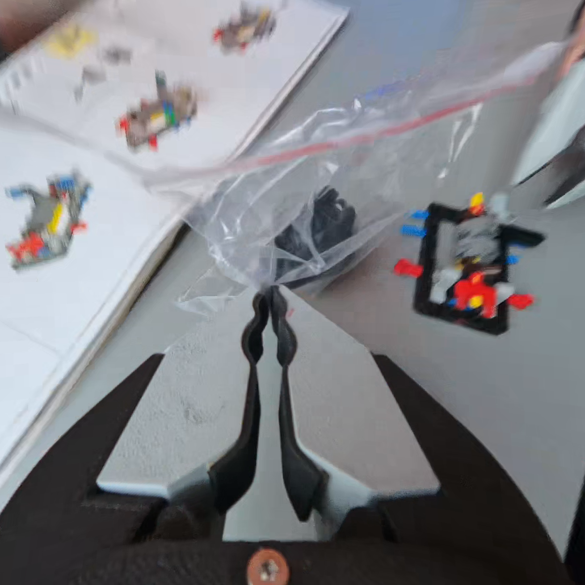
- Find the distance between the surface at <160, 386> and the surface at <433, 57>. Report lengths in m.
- Roughly 0.394 m in a straight line.
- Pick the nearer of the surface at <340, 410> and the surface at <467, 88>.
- The surface at <340, 410> is nearer the lens.
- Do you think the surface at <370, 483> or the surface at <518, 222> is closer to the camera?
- I'd say the surface at <370, 483>.
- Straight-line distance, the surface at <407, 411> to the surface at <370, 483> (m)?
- I get 0.021 m.
